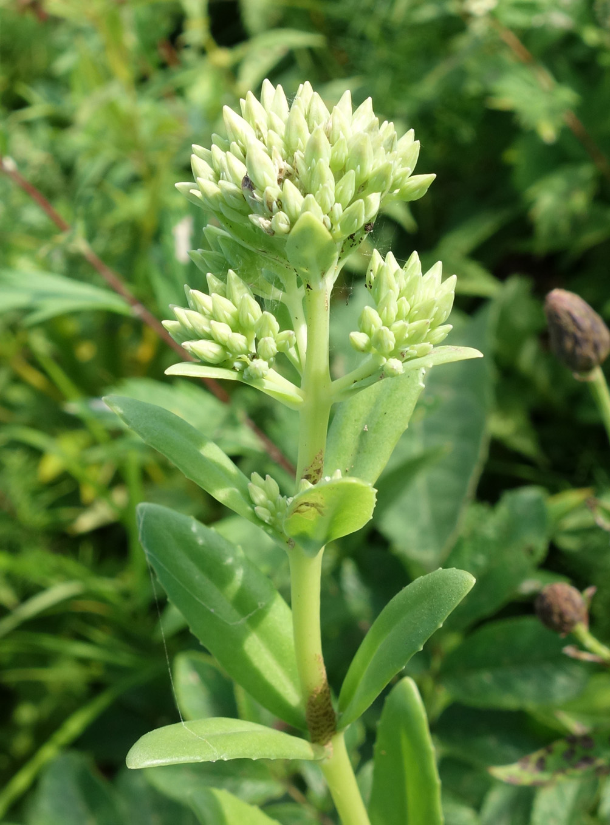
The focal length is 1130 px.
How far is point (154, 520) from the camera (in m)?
0.213
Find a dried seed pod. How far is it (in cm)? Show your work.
Location: (561, 607)
Opposite edges: (539, 592), (587, 626)
Size in pixels = sqrt((587 - 539)**2 + (626 - 592)**2) = 59 px
Real size ~ 1.3 cm
Depth = focal length * real size / size in pixels = 1130 * 1.3 / 59 = 24.9 cm
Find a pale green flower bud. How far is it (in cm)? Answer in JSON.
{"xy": [360, 156], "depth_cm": 18.6}
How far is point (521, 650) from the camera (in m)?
0.293
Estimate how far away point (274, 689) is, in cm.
21.4
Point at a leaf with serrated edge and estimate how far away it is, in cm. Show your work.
Location: (226, 606)
Opposite edges: (150, 504), (304, 720)
Size in pixels = sqrt((304 - 150)**2 + (720 - 504)**2) = 265 px
Real size ~ 5.0 cm
Depth = focal length * real size / size in pixels = 1130 * 5.0 / 265 = 21.3 cm
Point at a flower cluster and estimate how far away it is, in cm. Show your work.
Location: (303, 169)
Opposite edges: (177, 184), (432, 177)
Size in pixels = sqrt((432 - 177)**2 + (184 - 177)**2) = 255 px
Real size ~ 4.3 cm
Depth = focal length * real size / size in pixels = 1130 * 4.3 / 255 = 19.1 cm
